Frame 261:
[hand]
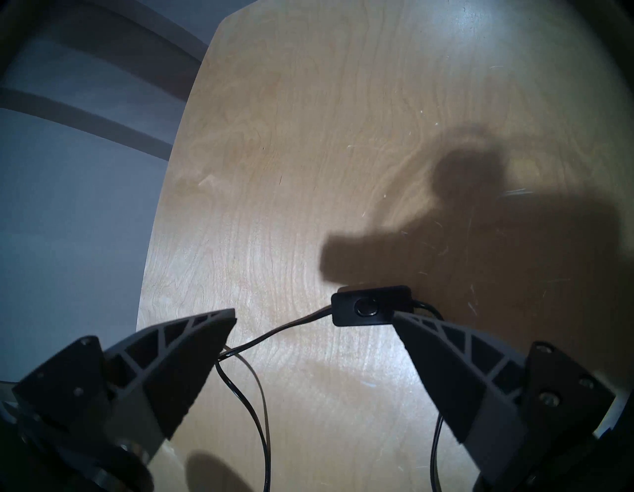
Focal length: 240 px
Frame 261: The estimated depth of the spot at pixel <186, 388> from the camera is 0.072 metres.
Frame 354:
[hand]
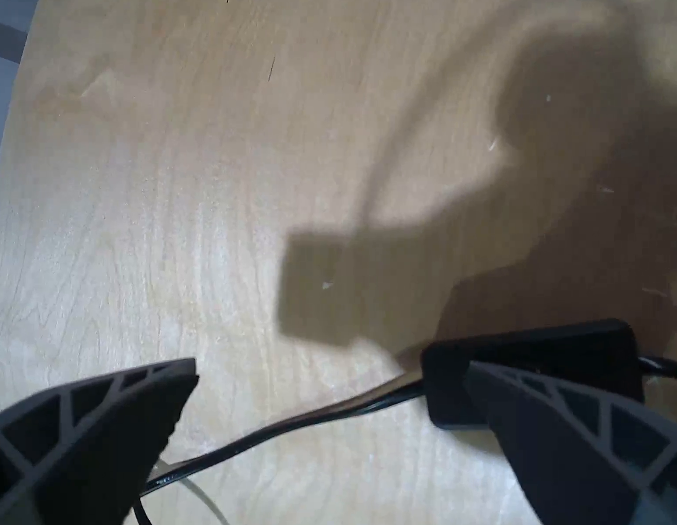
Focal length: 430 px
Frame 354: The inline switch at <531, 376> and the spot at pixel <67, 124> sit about 0.291 metres from each other.
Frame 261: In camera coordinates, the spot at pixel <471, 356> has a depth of 0.071 metres.
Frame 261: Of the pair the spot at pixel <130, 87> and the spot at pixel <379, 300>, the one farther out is the spot at pixel <130, 87>.
